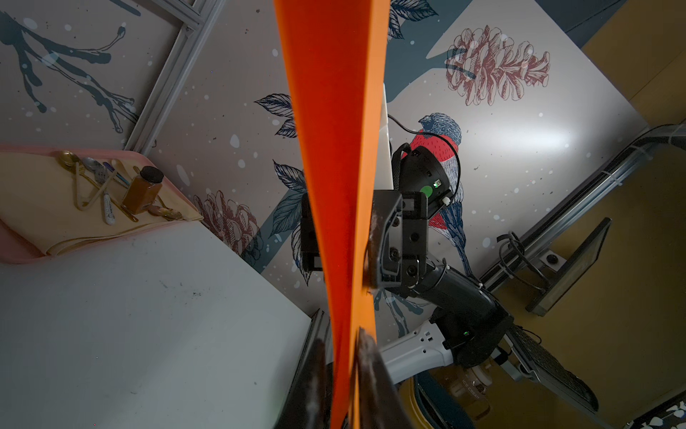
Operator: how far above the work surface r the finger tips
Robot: To bring its tips level with the work surface, the hand must descend 41.4 centimeters.
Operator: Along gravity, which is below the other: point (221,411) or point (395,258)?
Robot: The one that's lower is point (221,411).
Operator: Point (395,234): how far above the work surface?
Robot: Point (395,234) is 44.1 centimeters above the work surface.
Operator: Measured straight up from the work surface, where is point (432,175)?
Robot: Point (432,175) is 49.6 centimeters above the work surface.
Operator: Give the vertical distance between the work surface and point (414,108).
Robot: Point (414,108) is 61.4 centimeters above the work surface.
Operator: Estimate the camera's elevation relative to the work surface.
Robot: The camera is 47.5 centimeters above the work surface.
